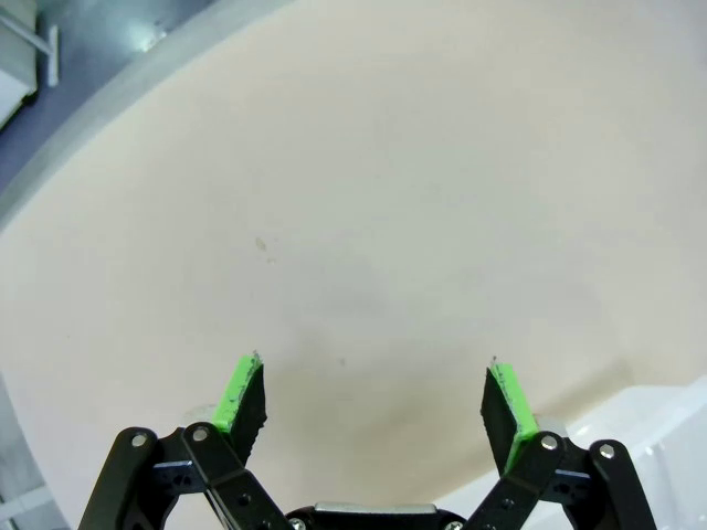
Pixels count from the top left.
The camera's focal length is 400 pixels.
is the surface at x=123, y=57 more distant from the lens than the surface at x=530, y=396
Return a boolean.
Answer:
true
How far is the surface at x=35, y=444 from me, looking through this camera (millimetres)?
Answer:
~276 millimetres
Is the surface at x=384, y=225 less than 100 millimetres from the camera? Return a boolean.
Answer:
false
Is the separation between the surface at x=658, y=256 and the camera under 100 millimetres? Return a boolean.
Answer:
false
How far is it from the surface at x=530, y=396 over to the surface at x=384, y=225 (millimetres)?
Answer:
~142 millimetres
